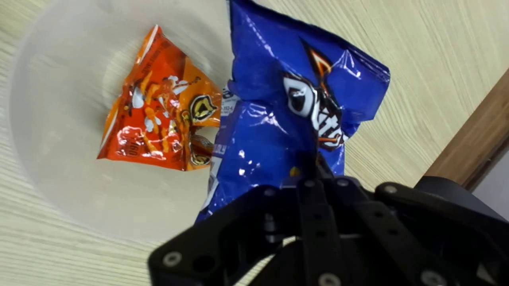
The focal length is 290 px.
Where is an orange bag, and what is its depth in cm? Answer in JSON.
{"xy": [159, 115], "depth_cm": 23.5}
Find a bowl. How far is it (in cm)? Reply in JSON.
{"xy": [59, 179], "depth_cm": 26.4}
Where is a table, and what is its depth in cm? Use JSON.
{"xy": [421, 79], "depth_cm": 44.9}
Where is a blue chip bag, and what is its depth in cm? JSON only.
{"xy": [270, 130], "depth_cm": 15.5}
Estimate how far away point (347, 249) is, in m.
0.09
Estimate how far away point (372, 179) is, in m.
0.49
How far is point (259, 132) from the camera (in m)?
0.15
